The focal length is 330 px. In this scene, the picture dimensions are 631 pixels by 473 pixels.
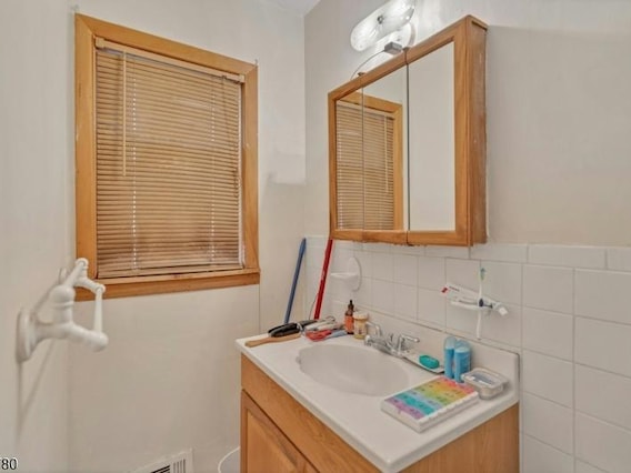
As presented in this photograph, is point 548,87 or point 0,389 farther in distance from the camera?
point 548,87

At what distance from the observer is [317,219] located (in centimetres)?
176

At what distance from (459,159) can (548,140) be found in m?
0.22

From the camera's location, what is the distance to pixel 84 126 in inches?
50.5

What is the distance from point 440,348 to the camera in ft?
3.72

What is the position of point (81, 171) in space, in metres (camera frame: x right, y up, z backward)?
(-0.92, 0.25, -1.28)

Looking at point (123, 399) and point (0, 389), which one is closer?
point (0, 389)

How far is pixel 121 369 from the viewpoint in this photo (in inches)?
54.3

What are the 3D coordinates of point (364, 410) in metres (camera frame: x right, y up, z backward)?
(0.13, -0.46, -0.86)

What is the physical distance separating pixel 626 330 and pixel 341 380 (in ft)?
2.91

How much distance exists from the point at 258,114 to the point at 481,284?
1.31m

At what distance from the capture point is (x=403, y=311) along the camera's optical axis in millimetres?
1281

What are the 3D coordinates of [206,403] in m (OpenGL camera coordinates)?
(-0.53, -0.80, -1.57)

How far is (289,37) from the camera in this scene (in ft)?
5.90

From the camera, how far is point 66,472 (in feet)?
4.05

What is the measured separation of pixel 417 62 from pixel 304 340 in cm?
115

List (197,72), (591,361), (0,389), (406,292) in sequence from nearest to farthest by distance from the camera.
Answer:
(0,389) < (591,361) < (406,292) < (197,72)

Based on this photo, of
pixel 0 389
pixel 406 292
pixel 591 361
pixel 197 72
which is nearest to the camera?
pixel 0 389

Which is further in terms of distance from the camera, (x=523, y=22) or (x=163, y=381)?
(x=163, y=381)

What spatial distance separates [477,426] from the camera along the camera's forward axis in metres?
0.84

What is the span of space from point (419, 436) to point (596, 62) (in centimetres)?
98

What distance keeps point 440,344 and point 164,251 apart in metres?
1.20

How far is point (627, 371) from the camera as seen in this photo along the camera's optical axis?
0.75m
